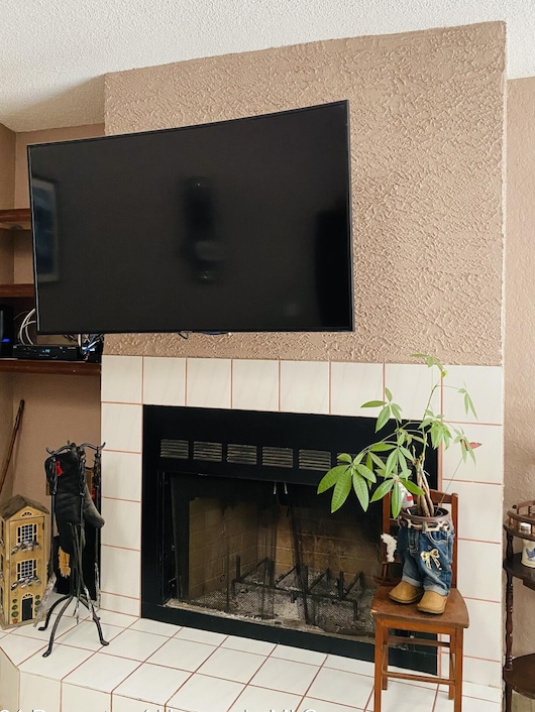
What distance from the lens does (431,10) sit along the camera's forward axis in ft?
6.72

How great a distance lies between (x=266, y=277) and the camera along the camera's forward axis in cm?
202

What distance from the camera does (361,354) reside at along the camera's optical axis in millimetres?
2265

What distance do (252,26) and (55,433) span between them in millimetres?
2046

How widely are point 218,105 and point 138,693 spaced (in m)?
2.02

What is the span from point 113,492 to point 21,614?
55cm

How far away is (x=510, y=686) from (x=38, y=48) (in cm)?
283

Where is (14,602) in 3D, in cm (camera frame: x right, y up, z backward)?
(-95, -92, -252)

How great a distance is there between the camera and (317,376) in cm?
232

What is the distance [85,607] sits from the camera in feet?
8.72

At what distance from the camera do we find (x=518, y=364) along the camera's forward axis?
2.49 metres

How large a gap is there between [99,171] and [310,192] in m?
0.75

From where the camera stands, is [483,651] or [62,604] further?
[62,604]

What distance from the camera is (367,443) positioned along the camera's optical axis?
2254 millimetres

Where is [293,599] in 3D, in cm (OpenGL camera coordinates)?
(10, -90, -247)

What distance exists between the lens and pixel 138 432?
8.50ft

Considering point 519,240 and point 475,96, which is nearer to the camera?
point 475,96

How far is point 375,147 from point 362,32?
1.30ft

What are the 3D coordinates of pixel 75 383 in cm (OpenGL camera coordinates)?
(-92, -13, -317)

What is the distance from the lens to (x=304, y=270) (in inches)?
77.9
